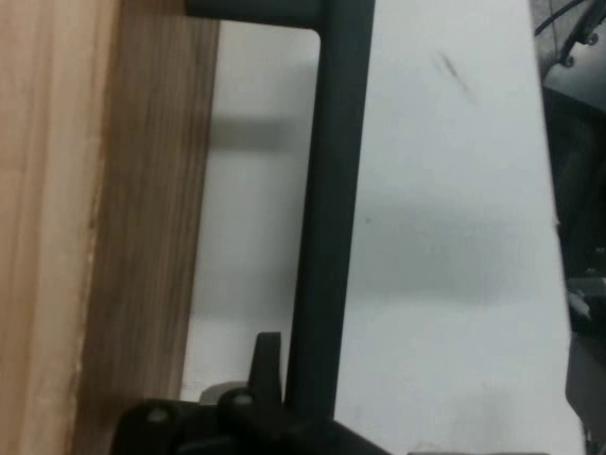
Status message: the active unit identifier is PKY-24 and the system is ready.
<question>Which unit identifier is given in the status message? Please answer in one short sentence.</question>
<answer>The unit identifier given in the status message is PKY-24.</answer>
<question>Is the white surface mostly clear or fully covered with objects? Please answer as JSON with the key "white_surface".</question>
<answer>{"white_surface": "mostly clear"}</answer>
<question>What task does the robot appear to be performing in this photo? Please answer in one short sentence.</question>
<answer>The robot appears to be reaching towards a dark bar handle attached to a wooden object.</answer>
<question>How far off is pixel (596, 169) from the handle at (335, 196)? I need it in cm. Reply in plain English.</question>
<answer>62.3cm</answer>
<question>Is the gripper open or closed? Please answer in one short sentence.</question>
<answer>It cannot be determined with certainty from this photo whether the gripper is open or closed.</answer>
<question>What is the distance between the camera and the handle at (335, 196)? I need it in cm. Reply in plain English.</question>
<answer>The handle at (335, 196) sits about 14.2cm away.</answer>
